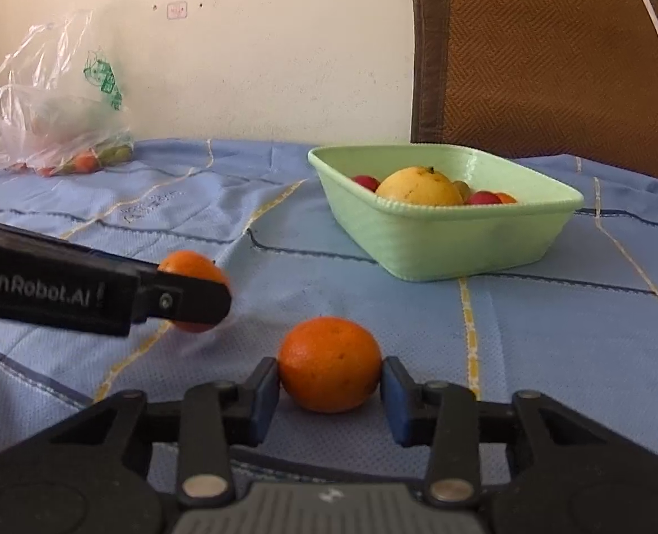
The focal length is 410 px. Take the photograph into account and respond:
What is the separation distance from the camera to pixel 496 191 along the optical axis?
35.4 cm

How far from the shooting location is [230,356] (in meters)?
0.191

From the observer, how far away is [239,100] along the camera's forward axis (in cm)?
51.9

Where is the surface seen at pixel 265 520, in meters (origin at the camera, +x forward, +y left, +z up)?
(0.050, 0.009, -0.035)

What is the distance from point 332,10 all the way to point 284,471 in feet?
1.586

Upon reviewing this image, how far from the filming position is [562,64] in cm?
37.7

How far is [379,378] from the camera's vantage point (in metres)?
0.141

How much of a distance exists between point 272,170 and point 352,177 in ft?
0.559

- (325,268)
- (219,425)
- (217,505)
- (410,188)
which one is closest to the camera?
(217,505)

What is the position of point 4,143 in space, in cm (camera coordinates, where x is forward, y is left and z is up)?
(43.3, 44.9, 17.2)

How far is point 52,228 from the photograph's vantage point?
12.63 inches

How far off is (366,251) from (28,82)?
0.570 m

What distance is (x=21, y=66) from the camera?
0.440m

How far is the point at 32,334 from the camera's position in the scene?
195 millimetres

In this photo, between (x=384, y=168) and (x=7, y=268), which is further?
(x=384, y=168)

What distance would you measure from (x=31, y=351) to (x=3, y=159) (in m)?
0.541

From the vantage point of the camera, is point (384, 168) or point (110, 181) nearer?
point (384, 168)
